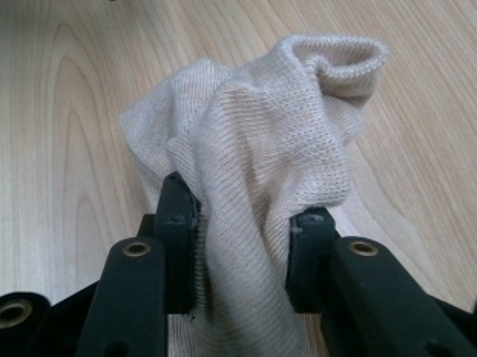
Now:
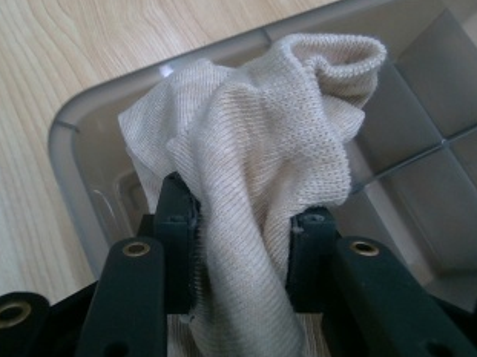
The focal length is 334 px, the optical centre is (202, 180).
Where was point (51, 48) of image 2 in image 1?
hidden
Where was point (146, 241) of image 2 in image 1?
on the gripper
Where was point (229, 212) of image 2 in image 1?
moved
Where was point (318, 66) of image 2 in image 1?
moved
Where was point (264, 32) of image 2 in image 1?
out of view
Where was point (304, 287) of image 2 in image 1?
on the gripper
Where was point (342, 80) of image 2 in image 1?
moved
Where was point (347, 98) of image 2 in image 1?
on the gripper
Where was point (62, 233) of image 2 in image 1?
out of view
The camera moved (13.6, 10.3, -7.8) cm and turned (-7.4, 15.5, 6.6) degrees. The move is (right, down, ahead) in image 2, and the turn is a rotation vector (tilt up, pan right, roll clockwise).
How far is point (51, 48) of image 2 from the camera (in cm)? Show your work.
In image 1: hidden, so can't triangulate
Depth by eye ≈ 22.1 cm
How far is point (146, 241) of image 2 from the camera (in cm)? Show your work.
In image 1: it moves with the camera, so can't triangulate
Depth by eye ≈ 7.5 cm
